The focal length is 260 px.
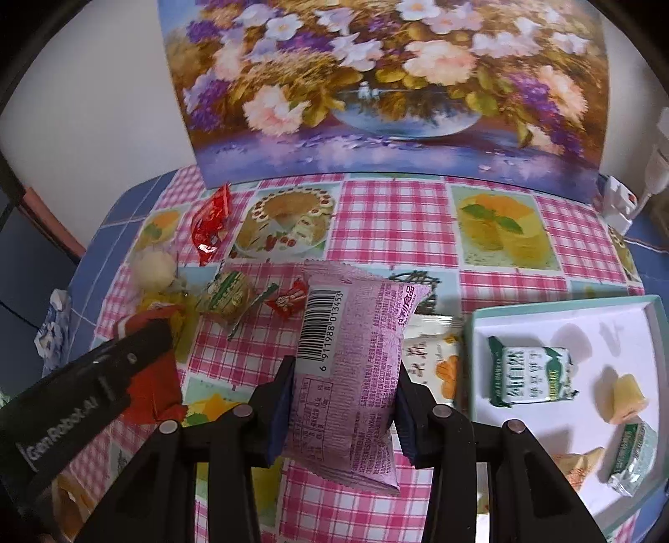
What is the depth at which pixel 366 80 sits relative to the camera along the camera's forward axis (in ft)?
0.669

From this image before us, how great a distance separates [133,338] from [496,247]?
28.6 cm

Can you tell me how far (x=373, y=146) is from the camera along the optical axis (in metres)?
0.263

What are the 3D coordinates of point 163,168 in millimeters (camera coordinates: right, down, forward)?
(-405, -292, 439)

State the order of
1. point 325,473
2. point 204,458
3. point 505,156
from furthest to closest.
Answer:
point 505,156 > point 325,473 > point 204,458

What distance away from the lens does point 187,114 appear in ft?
0.830

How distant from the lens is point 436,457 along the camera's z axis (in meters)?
0.060

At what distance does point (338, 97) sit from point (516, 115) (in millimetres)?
205

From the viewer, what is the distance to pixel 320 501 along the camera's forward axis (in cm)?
14.3

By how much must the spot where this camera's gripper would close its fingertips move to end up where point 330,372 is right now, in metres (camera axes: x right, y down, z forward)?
(-0.004, -0.008, -0.038)

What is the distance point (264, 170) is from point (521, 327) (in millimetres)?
349

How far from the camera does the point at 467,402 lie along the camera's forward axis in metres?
0.151

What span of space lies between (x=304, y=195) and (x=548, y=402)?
32.7 cm

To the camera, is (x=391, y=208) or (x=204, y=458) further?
(x=391, y=208)

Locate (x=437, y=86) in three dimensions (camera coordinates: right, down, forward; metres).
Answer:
(0.104, -0.219, 0.191)

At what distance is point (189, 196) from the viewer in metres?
0.361

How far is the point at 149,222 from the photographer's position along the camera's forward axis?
0.359 meters

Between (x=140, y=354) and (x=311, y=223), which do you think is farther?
(x=311, y=223)

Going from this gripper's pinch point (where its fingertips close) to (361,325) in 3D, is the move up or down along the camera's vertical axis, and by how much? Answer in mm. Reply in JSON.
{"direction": "up", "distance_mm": 25}

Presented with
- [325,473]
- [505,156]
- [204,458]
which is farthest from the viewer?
[505,156]

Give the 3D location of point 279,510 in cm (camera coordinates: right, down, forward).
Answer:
(-4.6, 16.7, 14.2)

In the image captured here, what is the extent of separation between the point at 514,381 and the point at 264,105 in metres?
0.373

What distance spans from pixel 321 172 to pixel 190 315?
0.767 feet

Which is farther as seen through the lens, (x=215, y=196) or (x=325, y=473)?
(x=215, y=196)

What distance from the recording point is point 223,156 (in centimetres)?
30.4

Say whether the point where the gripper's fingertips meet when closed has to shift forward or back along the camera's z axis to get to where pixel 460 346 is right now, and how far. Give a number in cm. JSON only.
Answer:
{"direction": "forward", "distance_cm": 3.8}

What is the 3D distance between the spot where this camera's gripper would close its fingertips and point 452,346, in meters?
0.088
